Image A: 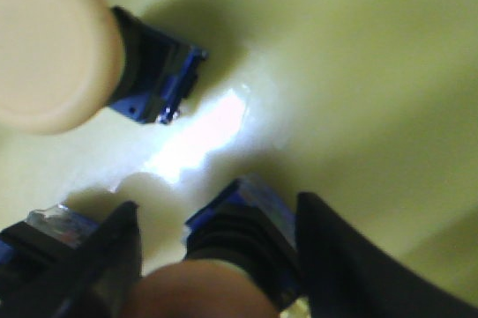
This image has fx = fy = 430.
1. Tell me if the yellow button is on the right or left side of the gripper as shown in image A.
Left
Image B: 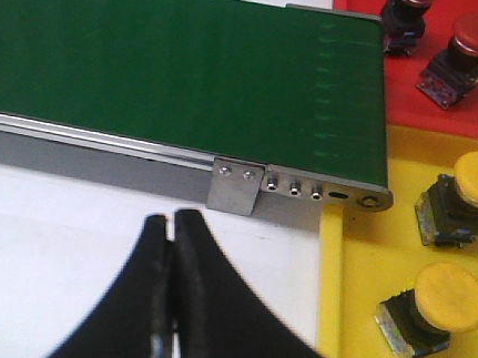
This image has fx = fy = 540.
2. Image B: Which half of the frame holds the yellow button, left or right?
Right
